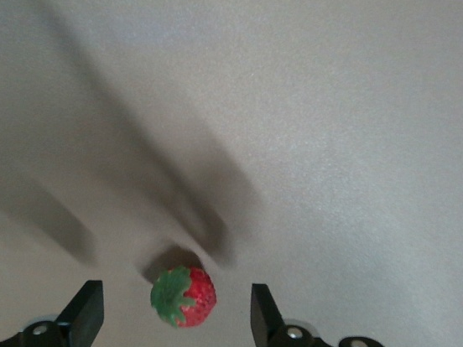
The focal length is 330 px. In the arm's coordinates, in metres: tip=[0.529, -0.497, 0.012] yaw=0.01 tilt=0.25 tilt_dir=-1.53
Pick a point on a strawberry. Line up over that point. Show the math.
Strawberry: at (184, 297)
Going straight down, the gripper lands at: (176, 307)
Error right in the image ≈ 0.004 m
Error up in the image ≈ 0.012 m
Image right, in the arm's axes = (cos(yaw), sin(yaw)) = (cos(0.01), sin(0.01)) = (1.000, 0.010)
Image up, in the arm's axes = (-sin(yaw), cos(yaw)) = (-0.010, 1.000)
Move = error right * image right + error up * image up = 0.004 * (1.000, 0.010) + 0.012 * (-0.010, 1.000) = (0.004, 0.012) m
New position = tip + move = (0.529, -0.497) + (0.004, 0.012) = (0.533, -0.485) m
Distance to move = sqrt(0.004^2 + 0.012^2) = 0.013 m
Lined up before the move (within 0.02 m)? 0.013 < 0.02, so yes
